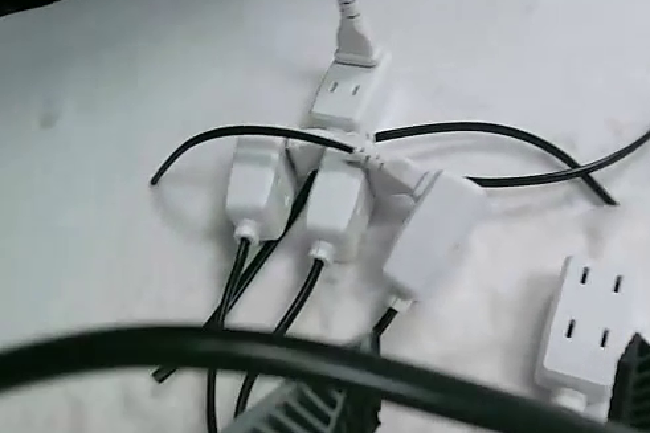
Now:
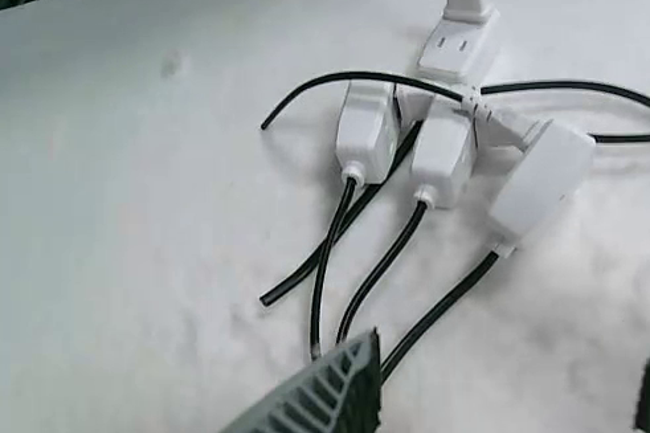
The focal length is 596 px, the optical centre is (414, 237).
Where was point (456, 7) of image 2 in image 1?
[346, 51]
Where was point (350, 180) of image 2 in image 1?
[243, 241]
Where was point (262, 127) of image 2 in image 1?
[152, 183]
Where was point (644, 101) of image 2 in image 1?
[532, 140]
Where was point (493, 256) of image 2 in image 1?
[391, 311]
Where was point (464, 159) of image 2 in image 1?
[359, 211]
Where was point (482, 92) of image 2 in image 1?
[376, 138]
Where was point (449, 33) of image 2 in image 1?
[341, 78]
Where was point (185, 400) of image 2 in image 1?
out of view
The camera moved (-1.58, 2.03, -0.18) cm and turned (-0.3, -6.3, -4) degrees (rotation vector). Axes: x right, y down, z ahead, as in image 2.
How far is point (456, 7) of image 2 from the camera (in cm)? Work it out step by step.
In image 1: (346, 51)
Lens distortion: small
With the camera's turn undone = (346, 51) rotated by (0.3, 6.3, 4) degrees = (425, 47)
Disparity in y = 47 − 7 = 40 px
Pixels from centre = 47 − 237 = -190 px
Depth = (focal length × move down − pixels from centre × move ahead) ÷ disparity = (596 × 2.03 − (-190) × (-0.18)) ÷ 40 = (1209.88 − 34.2) ÷ 40 = 1175.68 ÷ 40 = 29.4 cm
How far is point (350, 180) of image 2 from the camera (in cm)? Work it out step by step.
In image 1: (243, 241)
Lens distortion: small
With the camera's turn undone = (243, 241) rotated by (0.3, 6.3, 4) degrees = (312, 228)
Disparity in y = 228 − 180 = 48 px
Pixels from centre = 228 − 237 = -9 px
Depth = (focal length × move down − pixels from centre × move ahead) ÷ disparity = (596 × 2.03 − (-9) × (-0.18)) ÷ 48 = (1209.88 − 1.62) ÷ 48 = 1208.26 ÷ 48 = 25.2 cm
